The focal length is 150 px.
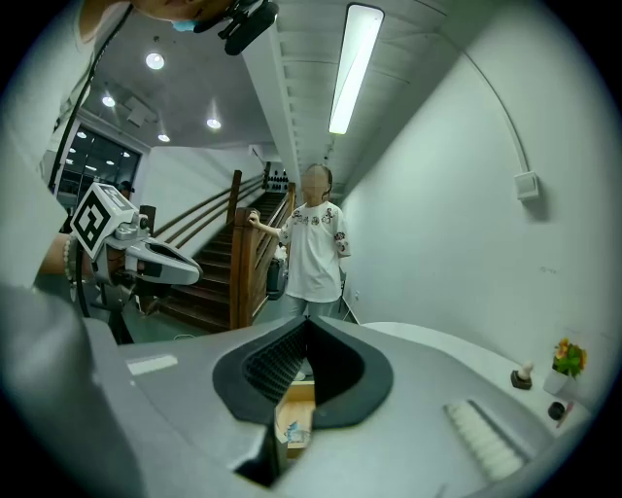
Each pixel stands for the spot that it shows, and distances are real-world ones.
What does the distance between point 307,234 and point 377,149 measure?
148.7 centimetres

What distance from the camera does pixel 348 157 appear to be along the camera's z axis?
2.140 metres

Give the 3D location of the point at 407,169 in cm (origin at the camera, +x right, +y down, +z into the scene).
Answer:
(76.2, -59.6, 94.7)

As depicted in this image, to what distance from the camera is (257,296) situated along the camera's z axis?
68.90 inches

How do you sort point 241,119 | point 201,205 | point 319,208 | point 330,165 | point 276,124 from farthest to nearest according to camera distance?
point 241,119, point 330,165, point 201,205, point 276,124, point 319,208

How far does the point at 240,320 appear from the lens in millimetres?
1071

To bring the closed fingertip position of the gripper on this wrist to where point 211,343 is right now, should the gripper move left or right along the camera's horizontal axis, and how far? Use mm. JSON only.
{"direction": "left", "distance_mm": 38}

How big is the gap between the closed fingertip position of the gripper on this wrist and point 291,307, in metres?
0.934

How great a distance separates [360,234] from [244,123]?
5.078 metres

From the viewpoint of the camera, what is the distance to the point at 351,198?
2.641m

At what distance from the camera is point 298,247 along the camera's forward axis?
0.960 metres

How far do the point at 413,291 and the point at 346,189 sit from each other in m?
2.772

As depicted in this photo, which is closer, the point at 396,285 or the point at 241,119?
the point at 396,285

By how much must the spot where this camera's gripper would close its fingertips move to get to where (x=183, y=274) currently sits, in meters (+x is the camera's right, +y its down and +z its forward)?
(-0.167, -0.014, 0.056)

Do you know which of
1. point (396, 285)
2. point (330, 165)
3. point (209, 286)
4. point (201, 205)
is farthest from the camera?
point (330, 165)

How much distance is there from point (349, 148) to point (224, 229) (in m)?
2.682

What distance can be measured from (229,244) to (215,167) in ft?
5.029

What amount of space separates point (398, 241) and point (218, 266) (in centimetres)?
216.2

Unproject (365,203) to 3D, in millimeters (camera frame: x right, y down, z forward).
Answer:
(763, -577, 1889)

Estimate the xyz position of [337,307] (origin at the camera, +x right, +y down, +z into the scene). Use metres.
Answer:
(0.442, 0.983, 2.213)

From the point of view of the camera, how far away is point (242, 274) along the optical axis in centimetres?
106.6

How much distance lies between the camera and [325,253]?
903mm

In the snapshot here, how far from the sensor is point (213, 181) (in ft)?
7.670

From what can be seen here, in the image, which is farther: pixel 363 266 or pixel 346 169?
pixel 346 169

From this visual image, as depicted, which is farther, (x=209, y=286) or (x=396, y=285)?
(x=209, y=286)

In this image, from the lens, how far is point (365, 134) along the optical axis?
5.111 ft

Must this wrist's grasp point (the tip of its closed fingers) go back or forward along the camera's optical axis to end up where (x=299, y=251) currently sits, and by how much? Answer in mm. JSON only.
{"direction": "forward", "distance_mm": 848}
